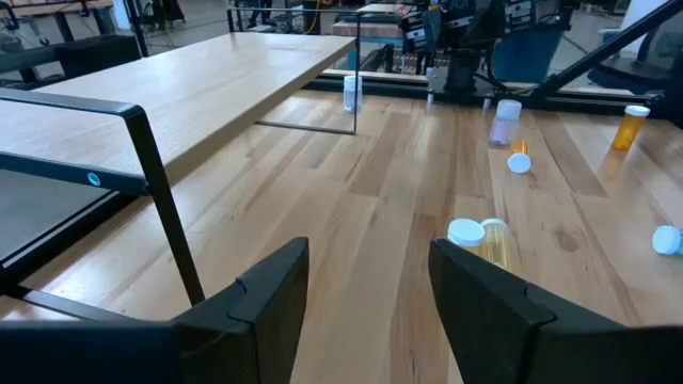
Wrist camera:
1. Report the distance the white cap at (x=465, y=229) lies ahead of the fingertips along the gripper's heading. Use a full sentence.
The fingertips would draw level with the white cap at (x=465, y=229) after a forward move of 13.6 cm.
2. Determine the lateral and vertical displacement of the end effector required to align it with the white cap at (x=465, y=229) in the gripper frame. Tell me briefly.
Shift 8.0 cm to the right and 5.7 cm down.
